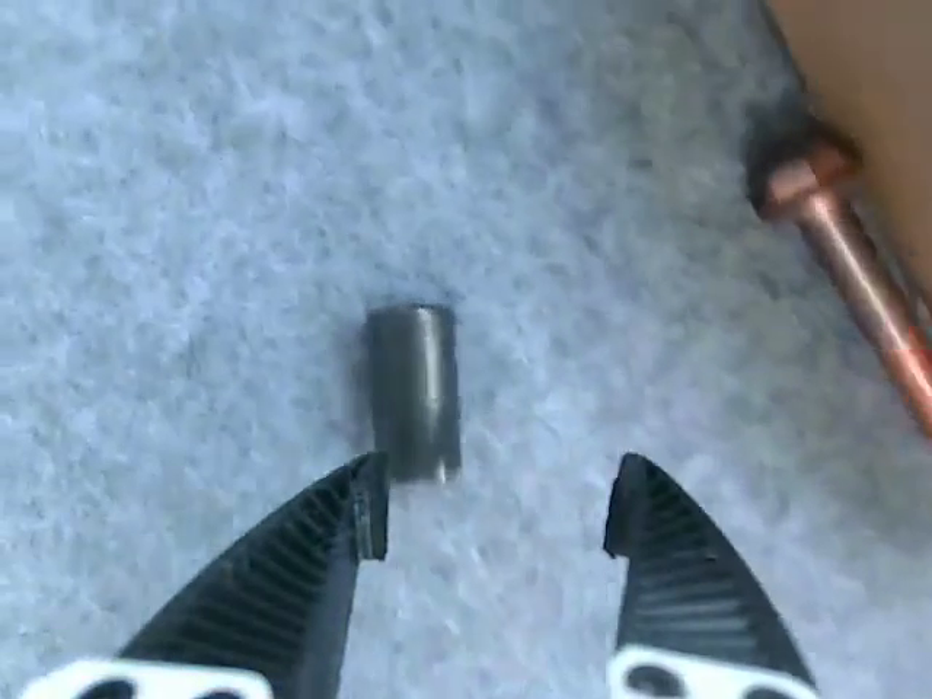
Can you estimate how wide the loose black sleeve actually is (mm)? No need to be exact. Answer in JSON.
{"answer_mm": 19}
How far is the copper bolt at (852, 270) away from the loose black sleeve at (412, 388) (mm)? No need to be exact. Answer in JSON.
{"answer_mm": 94}
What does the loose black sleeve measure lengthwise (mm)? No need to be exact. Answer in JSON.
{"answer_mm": 37}
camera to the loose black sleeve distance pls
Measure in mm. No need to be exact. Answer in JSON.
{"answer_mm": 137}
